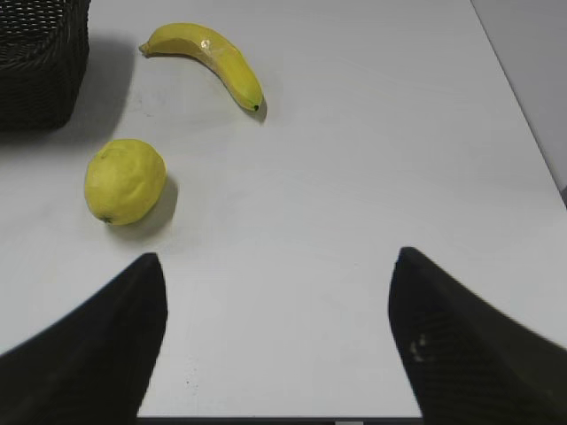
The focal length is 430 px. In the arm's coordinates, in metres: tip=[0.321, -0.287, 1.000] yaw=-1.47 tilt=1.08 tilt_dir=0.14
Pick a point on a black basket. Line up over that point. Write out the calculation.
Black basket: at (50, 90)
Going straight down, the gripper lands: below the image
Error right in the image ≈ -0.215 m
Error up in the image ≈ 0.272 m
Image right, in the arm's axes = (cos(yaw), sin(yaw)) = (cos(-1.47), sin(-1.47)) = (0.101, -0.995)
Image up, in the arm's axes = (-sin(yaw), cos(yaw)) = (0.995, 0.101)
Move = error right · image right + error up · image up = -0.215 · (0.101, -0.995) + 0.272 · (0.995, 0.101) = (0.249, 0.241) m
Goal = tip + move = (0.321, -0.287) + (0.249, 0.241) = (0.570, -0.046) m
Length of the move = √(0.249² + 0.241²) = 0.347 m
Lined up already (within 0.02 m)? 0.347 ≥ 0.02, so no
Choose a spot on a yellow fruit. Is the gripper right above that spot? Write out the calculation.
Yellow fruit: at (125, 181)
Going straight down, the gripper lands: below the image
Error right in the image ≈ -0.128 m
Error up in the image ≈ 0.167 m
Image right, in the arm's axes = (cos(yaw), sin(yaw)) = (cos(-1.47), sin(-1.47)) = (0.101, -0.995)
Image up, in the arm's axes = (-sin(yaw), cos(yaw)) = (0.995, 0.101)
Move = error right · image right + error up · image up = -0.128 · (0.101, -0.995) + 0.167 · (0.995, 0.101) = (0.153, 0.144) m
Goal = tip + move = (0.321, -0.287) + (0.153, 0.144) = (0.474, -0.143) m
Length of the move = √(0.153² + 0.144²) = 0.210 m
Lined up (within 0.02 m)? 0.210 ≥ 0.02, so no
